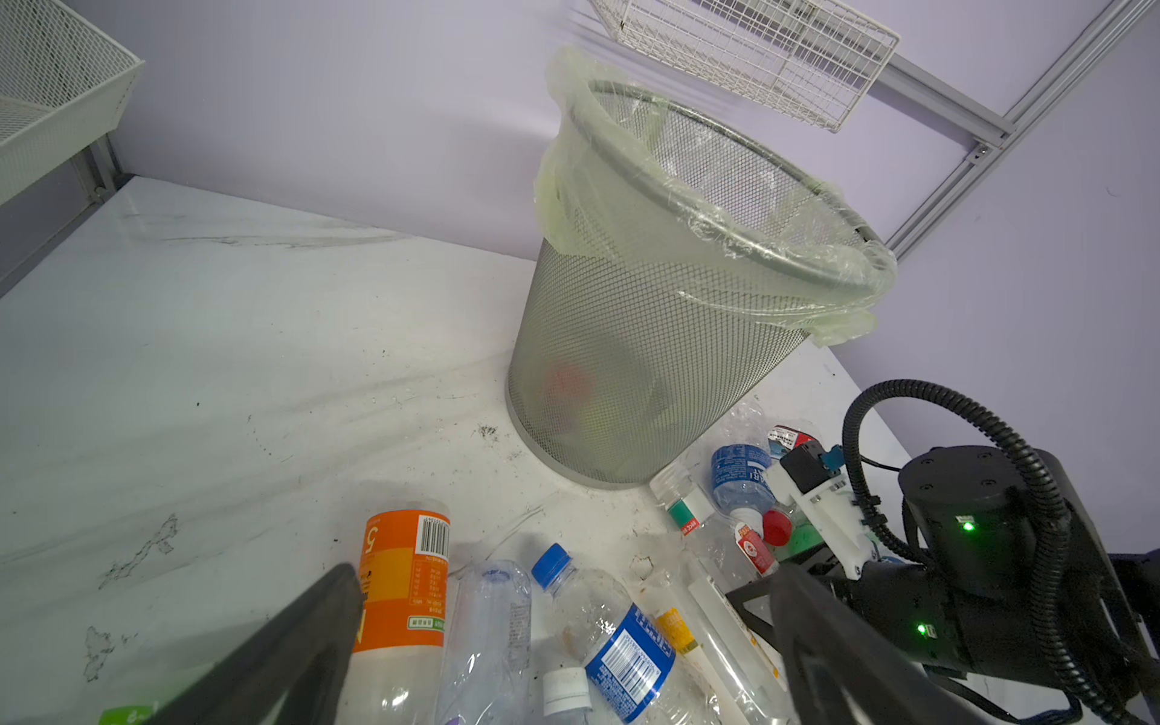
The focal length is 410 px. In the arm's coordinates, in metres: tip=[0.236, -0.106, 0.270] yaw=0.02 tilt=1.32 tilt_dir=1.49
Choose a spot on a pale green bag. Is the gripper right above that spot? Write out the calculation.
Pale green bag: at (660, 352)
Going straight down, the gripper lands: below the image
Offset right in the image ≈ 0.094 m
Offset up in the image ≈ 0.183 m
Image right, in the arm's axes = (cos(yaw), sin(yaw)) = (cos(0.02), sin(0.02)) = (1.000, 0.020)
Image up, in the arm's axes = (-sin(yaw), cos(yaw)) = (-0.020, 1.000)
Move = offset right × image right + offset up × image up = 0.094 × (1.000, 0.020) + 0.183 × (-0.020, 1.000) = (0.090, 0.185) m
Goal = tip + move = (0.236, -0.106) + (0.090, 0.185) = (0.326, 0.079) m
Length of the move = √(0.090² + 0.185²) = 0.206 m
Lined up (within 0.02 m)? 0.206 ≥ 0.02, so no
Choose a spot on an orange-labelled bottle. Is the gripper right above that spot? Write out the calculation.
Orange-labelled bottle: at (401, 585)
Going straight down, the gripper lands: below the image
Offset right in the image ≈ -0.041 m
Offset up in the image ≈ 0.064 m
Image right, in the arm's axes = (cos(yaw), sin(yaw)) = (cos(0.02), sin(0.02)) = (1.000, 0.020)
Image up, in the arm's axes = (-sin(yaw), cos(yaw)) = (-0.020, 1.000)
Move = offset right × image right + offset up × image up = -0.041 × (1.000, 0.020) + 0.064 × (-0.020, 1.000) = (-0.042, 0.063) m
Goal = tip + move = (0.236, -0.106) + (-0.042, 0.063) = (0.194, -0.043) m
Length of the move = √((-0.042)² + 0.063²) = 0.076 m
Lined up (within 0.02 m)? 0.076 ≥ 0.02, so no
